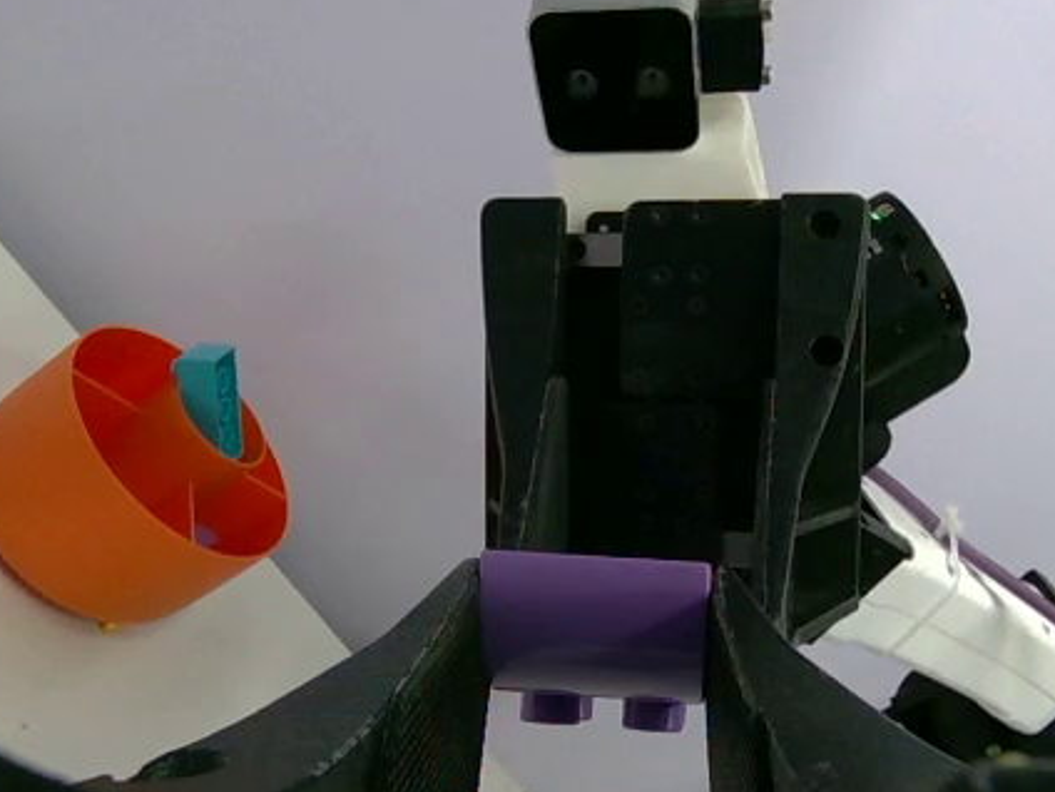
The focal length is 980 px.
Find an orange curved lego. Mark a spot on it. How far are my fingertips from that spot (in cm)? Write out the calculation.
Where the fingertips would meet: pixel (597, 580), depth ≈ 14.9 cm
Orange curved lego: pixel (105, 501), depth ≈ 46.2 cm
Forward = object depth - fingertip depth = 46.2 - 14.9 = 31.3 cm
Right of the fingertips ≈ -24.7 cm
Down from the fingertips ≈ 0.0 cm
Total distance = √(forward² + right² + down²) = √(31.3² + (-24.7)² + 0.0²) = 39.9 cm
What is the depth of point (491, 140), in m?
0.68
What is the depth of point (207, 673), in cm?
59.1
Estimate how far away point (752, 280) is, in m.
0.24
